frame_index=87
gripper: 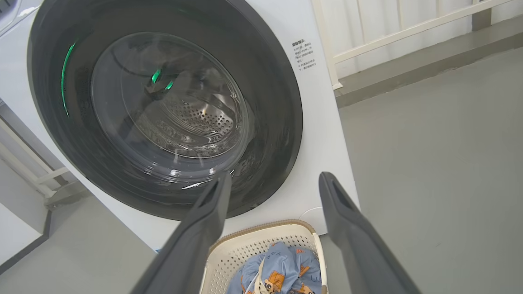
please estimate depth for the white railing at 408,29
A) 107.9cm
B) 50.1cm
A
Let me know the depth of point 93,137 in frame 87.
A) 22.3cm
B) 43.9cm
B
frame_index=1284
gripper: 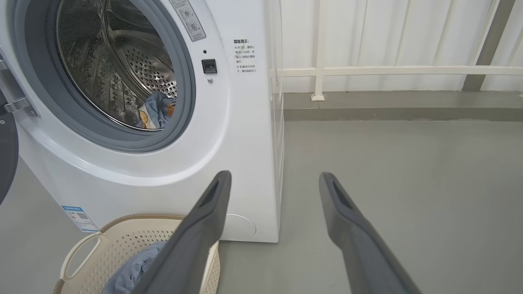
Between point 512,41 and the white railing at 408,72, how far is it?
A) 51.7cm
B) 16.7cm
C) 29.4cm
A
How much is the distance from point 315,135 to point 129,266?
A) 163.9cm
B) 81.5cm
B
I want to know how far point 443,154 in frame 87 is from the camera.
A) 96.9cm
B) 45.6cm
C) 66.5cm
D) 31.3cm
C
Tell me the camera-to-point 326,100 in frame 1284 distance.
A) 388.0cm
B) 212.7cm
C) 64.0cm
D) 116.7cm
D
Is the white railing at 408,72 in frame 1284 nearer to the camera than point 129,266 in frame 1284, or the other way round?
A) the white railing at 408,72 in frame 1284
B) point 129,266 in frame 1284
B
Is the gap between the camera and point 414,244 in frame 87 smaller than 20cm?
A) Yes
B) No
B
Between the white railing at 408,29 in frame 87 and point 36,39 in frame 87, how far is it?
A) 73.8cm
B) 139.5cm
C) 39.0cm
B
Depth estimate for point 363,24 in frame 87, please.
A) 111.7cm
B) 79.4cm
A
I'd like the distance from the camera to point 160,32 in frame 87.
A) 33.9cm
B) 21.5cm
A
